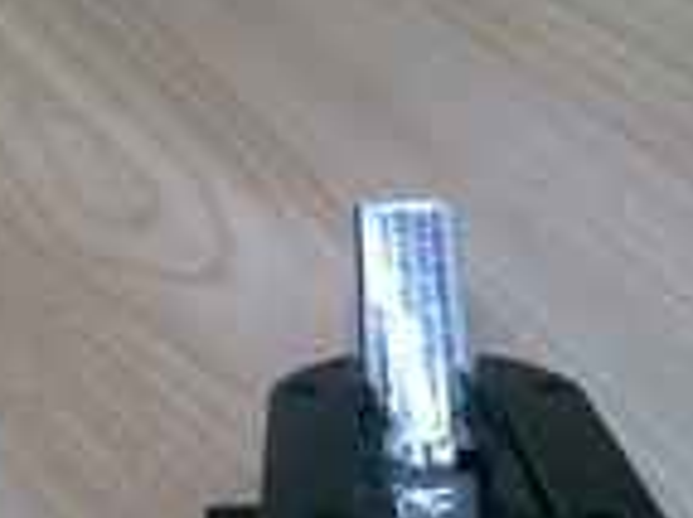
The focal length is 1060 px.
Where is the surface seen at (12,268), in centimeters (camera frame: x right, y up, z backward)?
(-4.3, -0.1, -13.6)

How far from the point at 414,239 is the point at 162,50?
0.08 metres

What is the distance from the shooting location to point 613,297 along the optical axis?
131mm

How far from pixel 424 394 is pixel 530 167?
0.06 meters

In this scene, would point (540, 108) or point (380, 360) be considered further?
point (540, 108)

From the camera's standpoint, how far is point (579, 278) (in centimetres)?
13.3

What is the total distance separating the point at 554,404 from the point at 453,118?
0.07 metres

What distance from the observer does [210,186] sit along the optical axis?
0.471 ft

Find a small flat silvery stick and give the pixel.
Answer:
(409, 312)

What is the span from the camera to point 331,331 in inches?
5.05

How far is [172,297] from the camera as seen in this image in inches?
5.21

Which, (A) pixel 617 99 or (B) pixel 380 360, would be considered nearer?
(B) pixel 380 360

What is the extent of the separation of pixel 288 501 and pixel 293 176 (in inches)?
3.06

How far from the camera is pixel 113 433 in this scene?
4.73 inches

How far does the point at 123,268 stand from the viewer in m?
0.14

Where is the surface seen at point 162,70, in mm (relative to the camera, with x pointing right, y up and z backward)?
(-27, 27, -158)

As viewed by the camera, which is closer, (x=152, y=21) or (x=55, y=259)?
(x=55, y=259)

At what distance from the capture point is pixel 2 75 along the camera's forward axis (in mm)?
158
